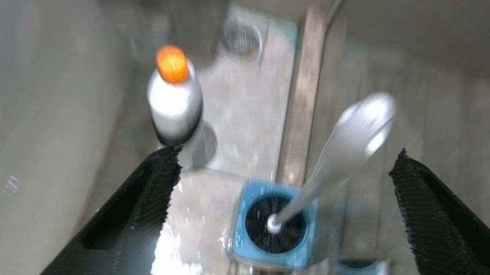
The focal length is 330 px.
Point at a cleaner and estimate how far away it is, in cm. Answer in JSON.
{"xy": [174, 85], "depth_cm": 35.5}
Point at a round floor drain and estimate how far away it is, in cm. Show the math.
Pixel: (241, 35)
Edge pixels: (222, 36), (260, 42)
Size in pixels = √((260 - 222)² + (42 - 36)²) = 38 px
Real size ≈ 8.5 cm
Depth = focal length × real size / size in pixels = 330 × 8.5 / 38 = 73.8 cm
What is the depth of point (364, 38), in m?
0.65
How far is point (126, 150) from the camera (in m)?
0.60
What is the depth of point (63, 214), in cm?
45.8
